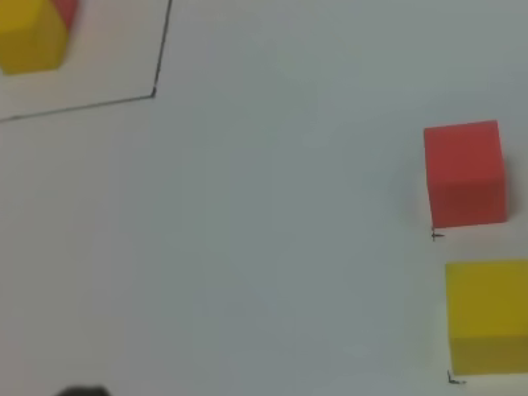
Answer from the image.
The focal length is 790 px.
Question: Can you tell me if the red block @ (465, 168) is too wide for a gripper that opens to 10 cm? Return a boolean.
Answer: false

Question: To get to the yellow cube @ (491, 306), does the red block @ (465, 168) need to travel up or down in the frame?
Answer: down

